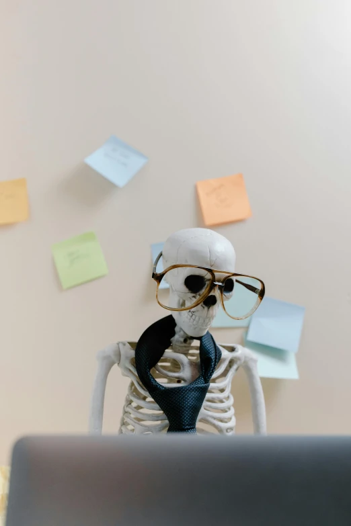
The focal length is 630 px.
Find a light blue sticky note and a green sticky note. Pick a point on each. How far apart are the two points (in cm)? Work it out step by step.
Light blue sticky note: at (116, 161), depth: about 98.7 cm
Green sticky note: at (79, 260), depth: about 97.4 cm
Difference across the image: about 16.5 cm
Depth difference = 98.7 - 97.4 = 1.3 cm
Straight-line distance = sqrt(difference across the image^2 + depth difference^2) = sqrt(16.5^2 + 1.3^2) = 16.6 cm
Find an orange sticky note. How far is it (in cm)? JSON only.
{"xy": [223, 199], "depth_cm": 97.2}
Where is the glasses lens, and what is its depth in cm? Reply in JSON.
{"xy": [183, 287], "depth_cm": 75.6}
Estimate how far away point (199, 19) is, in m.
1.016
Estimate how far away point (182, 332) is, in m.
0.799
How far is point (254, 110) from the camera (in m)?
0.997
